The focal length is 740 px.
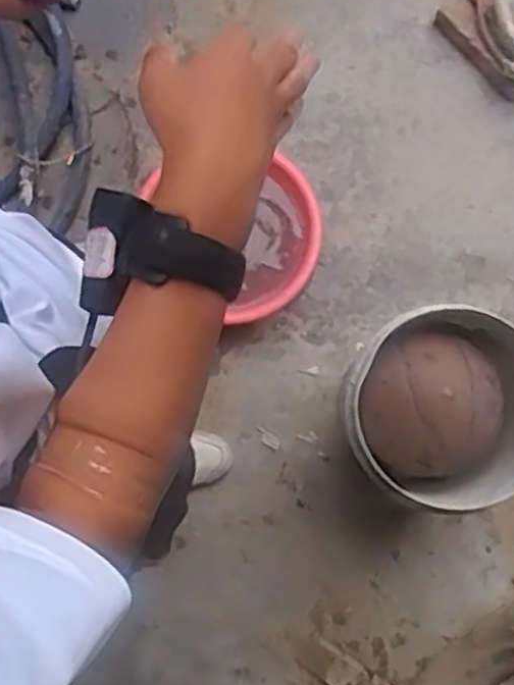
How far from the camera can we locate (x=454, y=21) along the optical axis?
1.474 meters

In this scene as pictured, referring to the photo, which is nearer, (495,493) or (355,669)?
(495,493)

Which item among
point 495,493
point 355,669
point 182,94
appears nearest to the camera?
point 182,94

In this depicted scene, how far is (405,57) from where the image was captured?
150.7 centimetres

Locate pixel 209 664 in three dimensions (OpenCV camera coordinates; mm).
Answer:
(-89, 601, 1394)

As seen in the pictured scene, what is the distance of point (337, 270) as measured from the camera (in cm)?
146.5

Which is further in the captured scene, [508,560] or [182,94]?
[508,560]

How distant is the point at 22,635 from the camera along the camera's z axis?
24.3cm

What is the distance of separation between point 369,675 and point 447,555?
0.854ft

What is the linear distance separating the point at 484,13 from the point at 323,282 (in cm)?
60.9

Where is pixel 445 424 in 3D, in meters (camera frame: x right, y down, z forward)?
(0.276, 0.120, 1.098)

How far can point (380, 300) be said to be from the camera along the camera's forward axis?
1456 mm

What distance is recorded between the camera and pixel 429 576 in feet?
4.572

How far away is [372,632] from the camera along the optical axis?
1376 mm

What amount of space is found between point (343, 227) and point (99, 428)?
116.9cm

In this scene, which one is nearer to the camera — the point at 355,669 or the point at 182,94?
the point at 182,94

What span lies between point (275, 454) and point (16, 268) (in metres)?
1.005

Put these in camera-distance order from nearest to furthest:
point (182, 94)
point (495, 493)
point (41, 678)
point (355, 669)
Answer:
point (41, 678) < point (182, 94) < point (495, 493) < point (355, 669)

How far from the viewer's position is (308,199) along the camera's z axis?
1.377 meters

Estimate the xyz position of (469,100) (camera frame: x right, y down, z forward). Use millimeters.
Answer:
(426, -486, 1492)

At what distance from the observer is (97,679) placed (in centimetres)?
139.4

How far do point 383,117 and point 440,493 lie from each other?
30.66 inches
